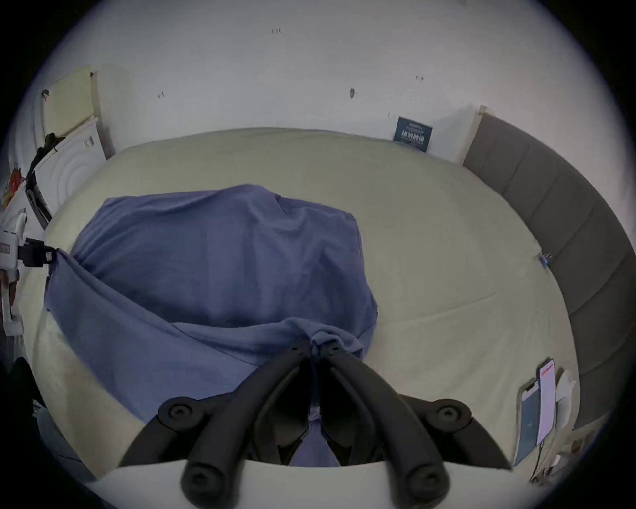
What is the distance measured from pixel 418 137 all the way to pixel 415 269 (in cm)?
80.3

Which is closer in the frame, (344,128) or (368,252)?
(368,252)

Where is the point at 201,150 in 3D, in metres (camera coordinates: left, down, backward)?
(0.380, -0.342, -0.478)

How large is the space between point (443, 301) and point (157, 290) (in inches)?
13.62

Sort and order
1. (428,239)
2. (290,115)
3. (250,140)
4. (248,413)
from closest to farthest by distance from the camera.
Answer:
(248,413) → (428,239) → (250,140) → (290,115)

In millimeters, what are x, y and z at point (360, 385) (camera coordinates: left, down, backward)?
(-16, 50, -60)

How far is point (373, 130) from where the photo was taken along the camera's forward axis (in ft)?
2.300

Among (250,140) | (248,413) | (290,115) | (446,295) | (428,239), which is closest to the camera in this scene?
(248,413)

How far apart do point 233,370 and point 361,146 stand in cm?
67.0

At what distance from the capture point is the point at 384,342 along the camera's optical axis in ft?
0.537

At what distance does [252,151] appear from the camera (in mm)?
449

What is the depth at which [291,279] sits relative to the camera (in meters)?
0.181

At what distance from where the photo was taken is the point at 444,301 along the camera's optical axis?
19.5 centimetres

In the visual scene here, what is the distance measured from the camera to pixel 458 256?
24.4 centimetres

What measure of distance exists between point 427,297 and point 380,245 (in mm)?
93

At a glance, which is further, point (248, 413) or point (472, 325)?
point (472, 325)

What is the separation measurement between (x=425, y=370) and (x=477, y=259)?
21.5cm

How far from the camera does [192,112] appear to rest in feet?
2.008

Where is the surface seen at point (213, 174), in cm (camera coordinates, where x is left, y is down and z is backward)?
(23.0, -17.6, -34.9)

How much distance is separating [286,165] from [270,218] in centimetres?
22.0

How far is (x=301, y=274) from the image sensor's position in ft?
0.605

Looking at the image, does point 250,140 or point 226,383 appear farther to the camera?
point 250,140

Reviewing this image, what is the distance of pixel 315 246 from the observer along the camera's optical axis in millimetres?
199
